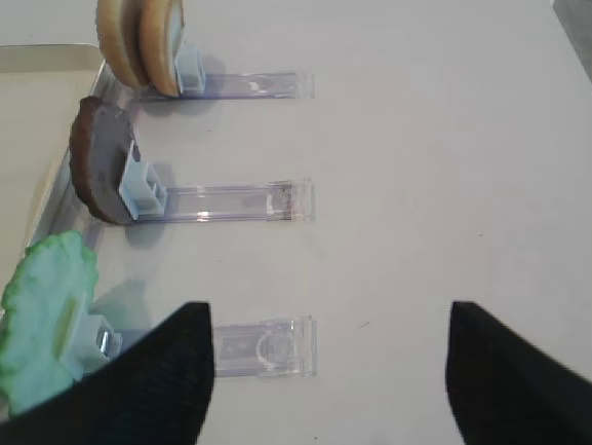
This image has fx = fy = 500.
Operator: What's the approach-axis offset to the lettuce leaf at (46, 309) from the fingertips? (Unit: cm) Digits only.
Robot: 13.0
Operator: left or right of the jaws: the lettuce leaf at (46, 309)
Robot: left
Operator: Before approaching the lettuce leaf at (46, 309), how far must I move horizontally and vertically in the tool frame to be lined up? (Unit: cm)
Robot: left 15.0 and down 6.9
